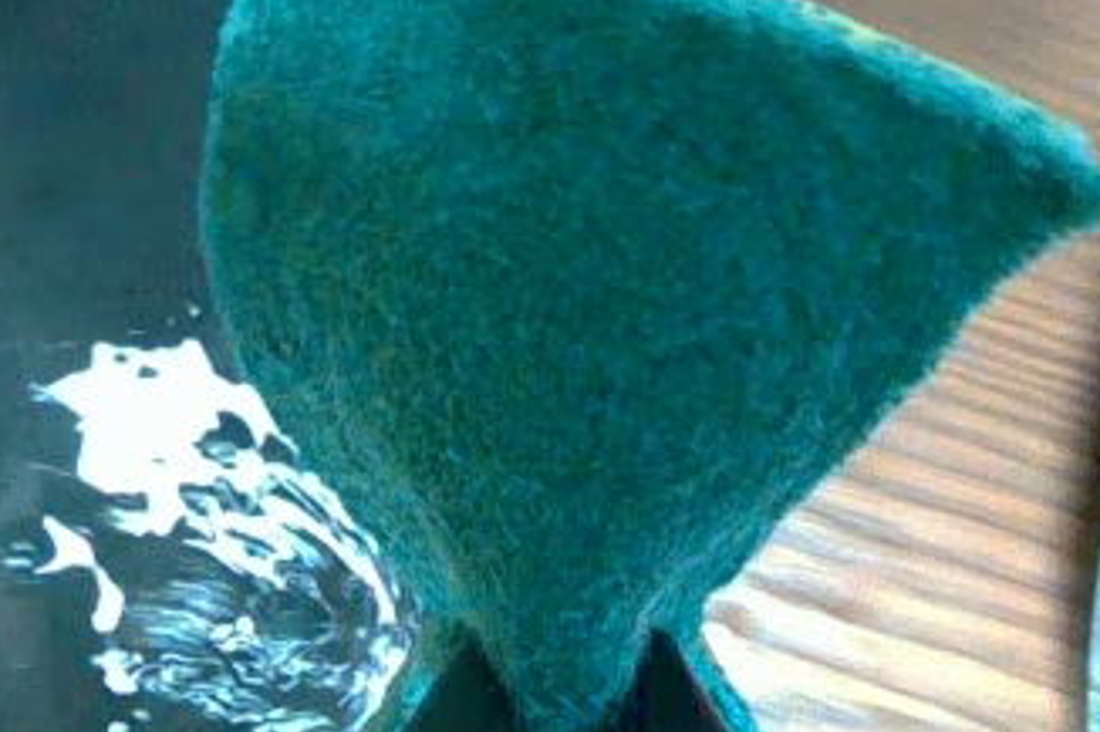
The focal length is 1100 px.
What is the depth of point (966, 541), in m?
0.194
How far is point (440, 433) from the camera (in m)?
0.082
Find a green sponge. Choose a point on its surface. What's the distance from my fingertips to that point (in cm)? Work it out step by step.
Where the fingertips would meet: at (554, 688), depth ≈ 9.5 cm
Green sponge: at (619, 217), depth ≈ 8.0 cm
Ahead = object depth - fingertip depth = 8.0 - 9.5 = -1.5 cm
Right of the fingertips ≈ 0.5 cm
Down from the fingertips ≈ -4.0 cm
Straight-line distance = sqrt(ahead^2 + right^2 + down^2) = sqrt((-1.5)^2 + 0.5^2 + (-4.0)^2) = 4.3 cm
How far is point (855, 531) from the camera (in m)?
0.192
